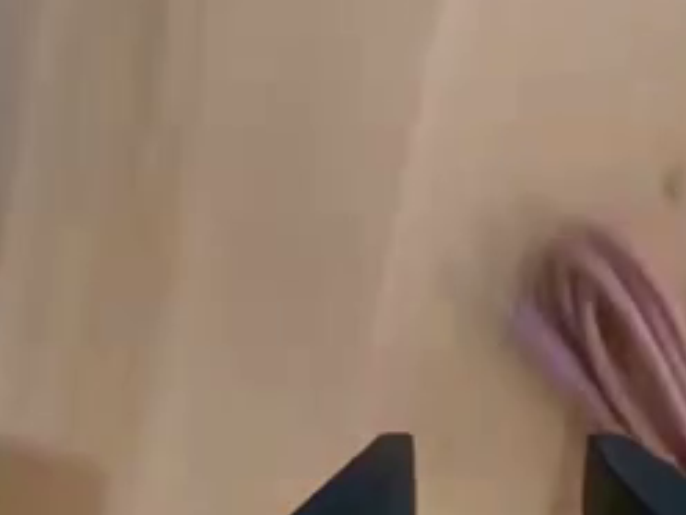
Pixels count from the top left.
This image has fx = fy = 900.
dist point [330, 189] to point [601, 461] (mm) = 111
point [29, 20] distance from viewpoint (mm) = 215
deeper object, point [195, 261] vs point [391, 444] = point [195, 261]
z offset point [12, 103] from point [601, 461] (mm) = 123
